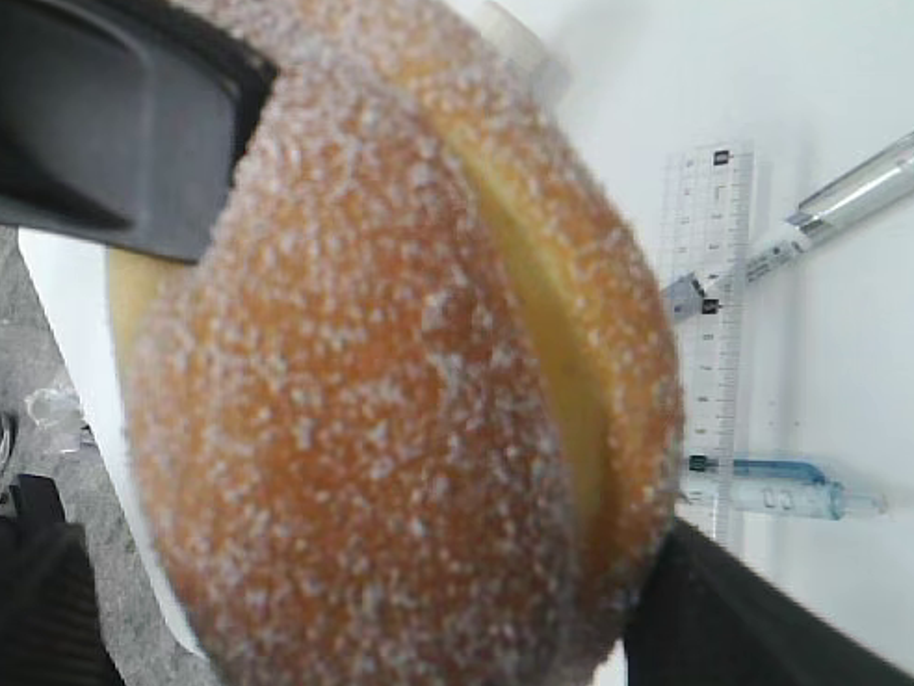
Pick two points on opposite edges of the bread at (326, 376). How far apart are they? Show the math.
Physical size: about 5.8 cm
Opposite edges: (121, 376), (675, 376)
Apparent size = 675 - 121 = 554 px
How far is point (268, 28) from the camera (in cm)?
9.2
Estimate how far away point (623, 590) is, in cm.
10.0
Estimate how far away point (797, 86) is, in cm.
30.1
